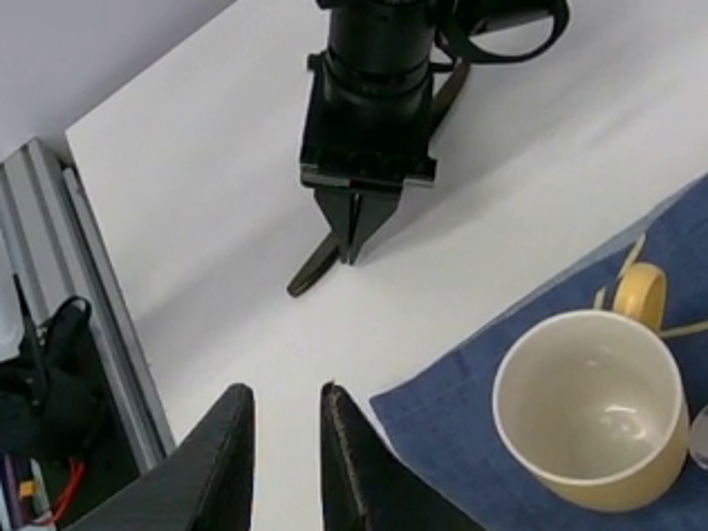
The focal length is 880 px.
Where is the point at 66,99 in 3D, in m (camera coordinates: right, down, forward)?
(-0.269, -0.155, 0.806)

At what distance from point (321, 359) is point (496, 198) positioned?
154 mm

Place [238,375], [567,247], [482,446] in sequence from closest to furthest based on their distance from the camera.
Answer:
1. [482,446]
2. [567,247]
3. [238,375]

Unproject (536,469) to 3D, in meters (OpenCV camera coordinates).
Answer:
(0.078, 0.088, 0.380)

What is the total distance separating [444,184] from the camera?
599 millimetres

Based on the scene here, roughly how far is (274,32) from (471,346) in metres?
0.351

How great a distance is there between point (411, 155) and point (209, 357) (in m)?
0.211

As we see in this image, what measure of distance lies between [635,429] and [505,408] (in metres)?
0.100

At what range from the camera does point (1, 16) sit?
2.364 feet

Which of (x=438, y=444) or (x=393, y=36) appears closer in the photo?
(x=393, y=36)

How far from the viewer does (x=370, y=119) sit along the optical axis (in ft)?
1.635

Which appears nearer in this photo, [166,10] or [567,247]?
[567,247]

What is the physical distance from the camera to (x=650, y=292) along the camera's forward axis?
41.2cm

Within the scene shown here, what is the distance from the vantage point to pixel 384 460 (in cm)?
10.6

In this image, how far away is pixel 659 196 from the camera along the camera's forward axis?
53.3 centimetres

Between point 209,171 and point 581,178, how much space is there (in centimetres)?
29.3

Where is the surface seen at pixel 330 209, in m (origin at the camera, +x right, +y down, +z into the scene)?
(-0.015, -0.034, 0.539)

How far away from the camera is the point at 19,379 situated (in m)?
0.513

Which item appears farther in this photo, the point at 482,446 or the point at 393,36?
the point at 482,446

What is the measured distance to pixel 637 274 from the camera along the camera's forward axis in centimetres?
41.5

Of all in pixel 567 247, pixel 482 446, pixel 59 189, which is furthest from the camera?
pixel 59 189

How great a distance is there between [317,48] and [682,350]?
1.252 feet

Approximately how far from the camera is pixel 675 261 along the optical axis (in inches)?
19.71
